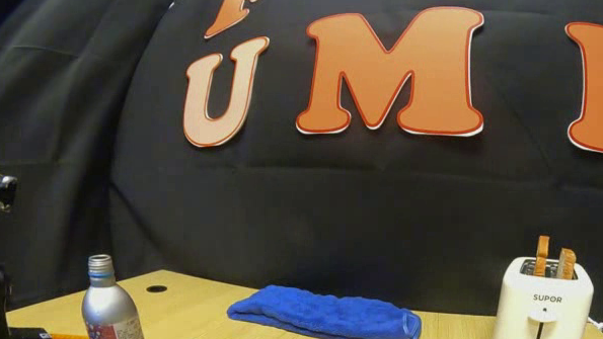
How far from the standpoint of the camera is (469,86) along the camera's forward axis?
0.50 metres

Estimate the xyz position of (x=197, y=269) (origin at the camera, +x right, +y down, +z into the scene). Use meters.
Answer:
(-0.300, 0.286, 0.822)

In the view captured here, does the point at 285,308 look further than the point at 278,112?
No

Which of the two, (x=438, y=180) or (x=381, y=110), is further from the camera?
(x=381, y=110)

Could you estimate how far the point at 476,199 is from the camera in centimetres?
48.9

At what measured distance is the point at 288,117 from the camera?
2.306 feet

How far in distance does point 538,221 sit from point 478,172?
142mm

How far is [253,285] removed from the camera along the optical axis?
735 millimetres

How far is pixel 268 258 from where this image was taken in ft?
2.35

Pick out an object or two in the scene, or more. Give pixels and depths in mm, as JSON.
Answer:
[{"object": "white toaster", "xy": [538, 328], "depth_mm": 244}, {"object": "blue cloth", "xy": [325, 317], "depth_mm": 497}]

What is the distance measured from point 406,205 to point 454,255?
0.14m

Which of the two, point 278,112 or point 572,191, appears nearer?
point 572,191

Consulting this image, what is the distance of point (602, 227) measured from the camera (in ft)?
1.16

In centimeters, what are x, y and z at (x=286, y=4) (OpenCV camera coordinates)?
(-7.7, -49.7, 75.6)

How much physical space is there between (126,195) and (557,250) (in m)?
1.23

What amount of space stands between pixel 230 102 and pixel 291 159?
0.26 meters

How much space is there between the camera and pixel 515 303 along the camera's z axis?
0.906 feet

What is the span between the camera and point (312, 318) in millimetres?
492
